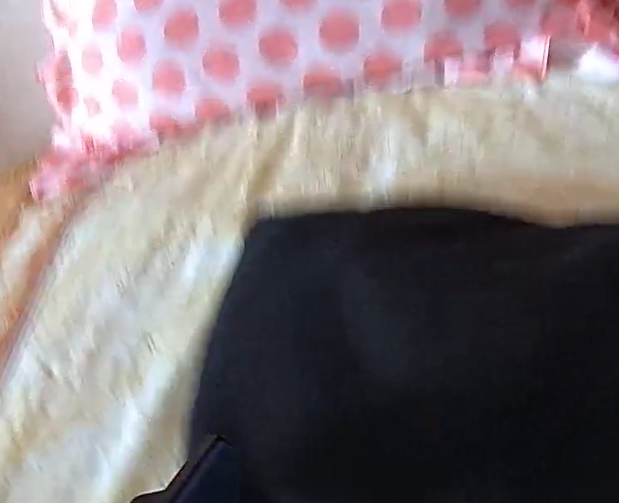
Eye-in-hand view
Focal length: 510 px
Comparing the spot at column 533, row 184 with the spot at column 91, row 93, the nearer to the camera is the spot at column 533, row 184.
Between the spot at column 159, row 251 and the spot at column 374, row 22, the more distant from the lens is the spot at column 374, row 22.
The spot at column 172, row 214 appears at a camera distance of 11.6 inches.
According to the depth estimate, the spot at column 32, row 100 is 20.7 inches from the camera.
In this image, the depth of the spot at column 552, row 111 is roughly 10.9 inches.
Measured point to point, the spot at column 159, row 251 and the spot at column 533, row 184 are 7.6 inches apart.
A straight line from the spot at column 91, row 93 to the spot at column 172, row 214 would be 7.2 inches long.
